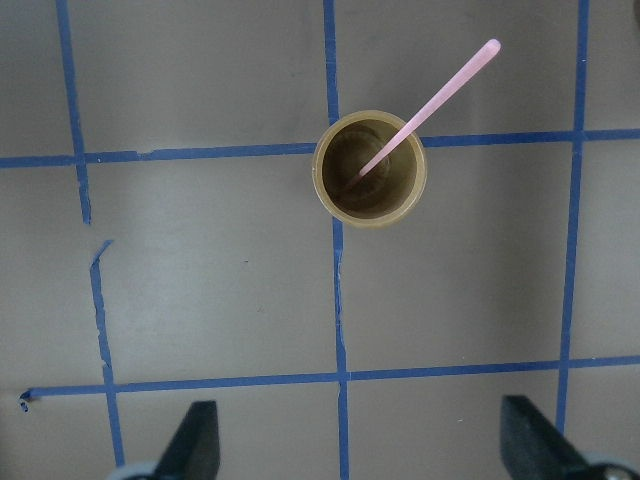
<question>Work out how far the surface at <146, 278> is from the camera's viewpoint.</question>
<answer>468 mm from the camera.</answer>
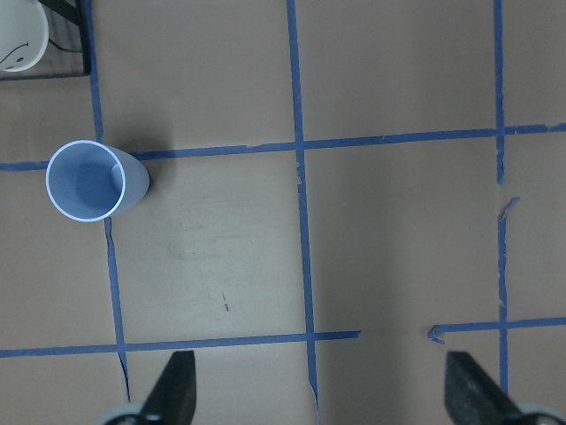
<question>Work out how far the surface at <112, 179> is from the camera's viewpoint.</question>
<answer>501 mm from the camera.</answer>
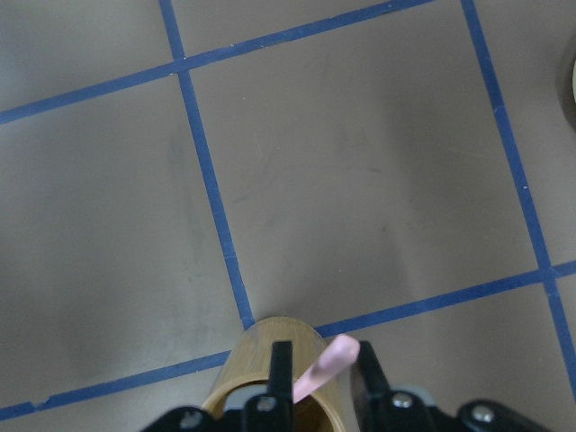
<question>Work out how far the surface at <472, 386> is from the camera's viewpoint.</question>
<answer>327 mm from the camera.</answer>
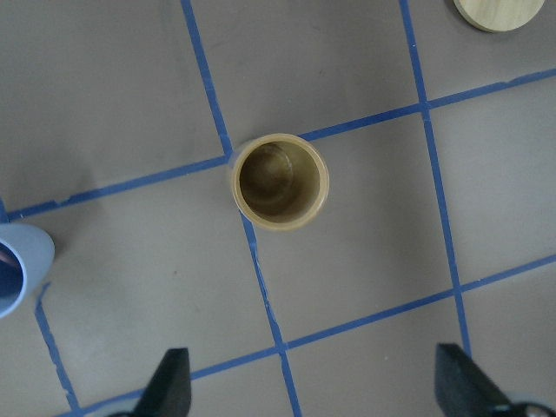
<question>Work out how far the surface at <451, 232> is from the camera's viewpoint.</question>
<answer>507 mm from the camera.</answer>
